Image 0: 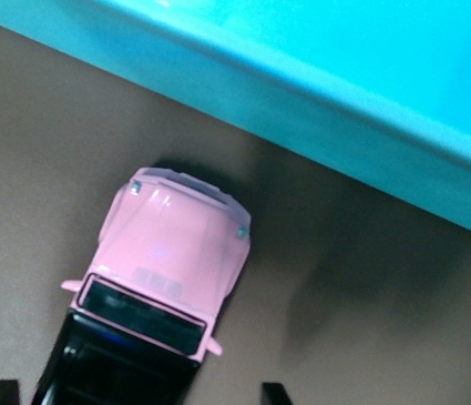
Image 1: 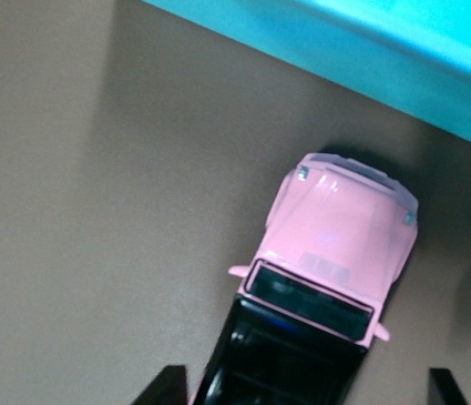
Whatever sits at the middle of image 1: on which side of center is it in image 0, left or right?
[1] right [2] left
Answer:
[2] left
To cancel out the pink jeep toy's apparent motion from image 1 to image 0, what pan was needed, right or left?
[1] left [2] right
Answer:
[1] left
